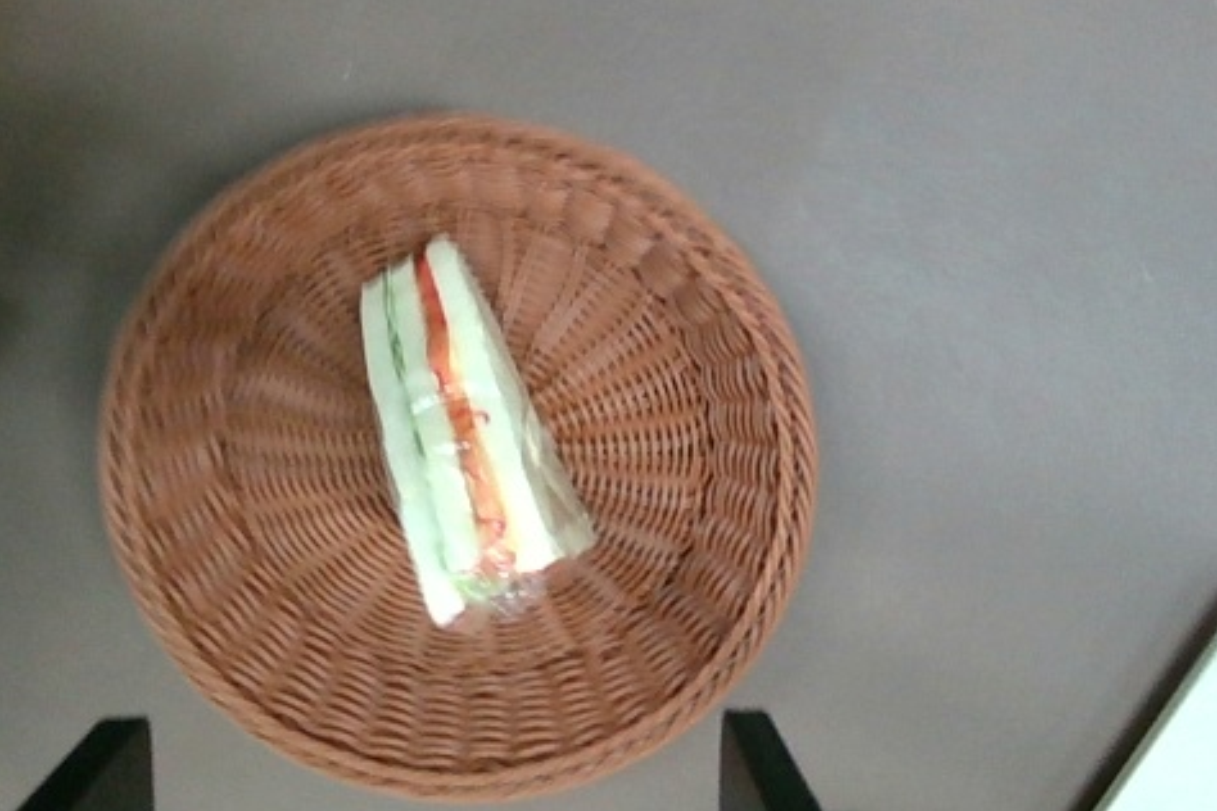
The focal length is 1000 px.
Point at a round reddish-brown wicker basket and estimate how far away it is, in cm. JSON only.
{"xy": [250, 517], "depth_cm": 45.3}
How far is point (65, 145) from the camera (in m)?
0.433
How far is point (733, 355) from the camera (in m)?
0.414
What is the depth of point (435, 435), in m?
0.361
